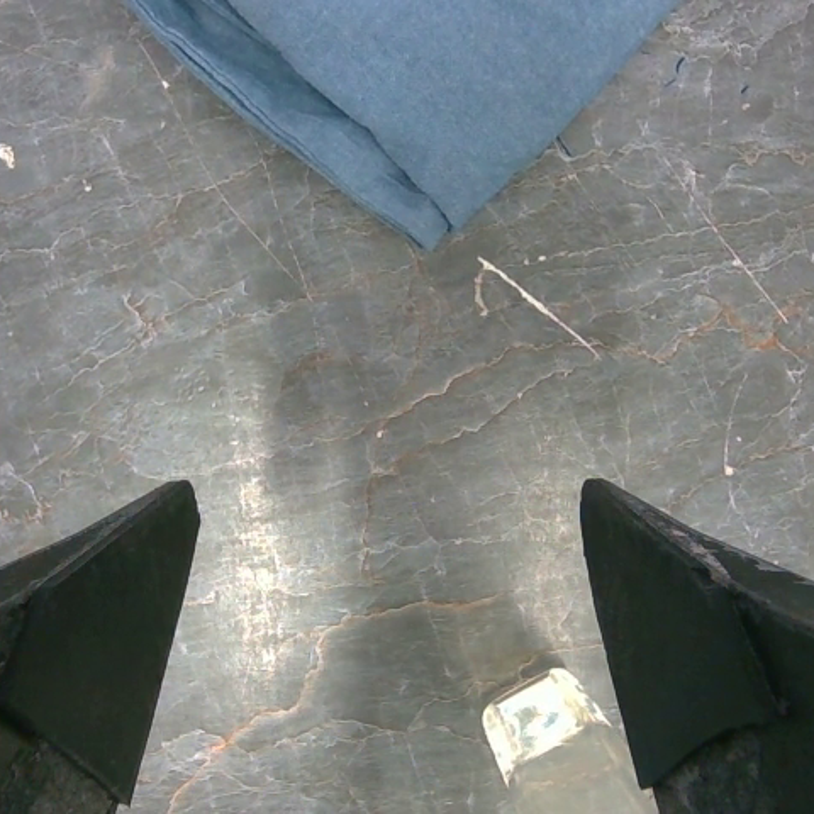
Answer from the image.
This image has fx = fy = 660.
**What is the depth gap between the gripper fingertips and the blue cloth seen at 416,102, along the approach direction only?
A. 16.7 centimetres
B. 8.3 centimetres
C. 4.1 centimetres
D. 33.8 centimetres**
A. 16.7 centimetres

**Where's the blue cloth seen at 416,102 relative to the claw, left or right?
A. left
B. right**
B. right

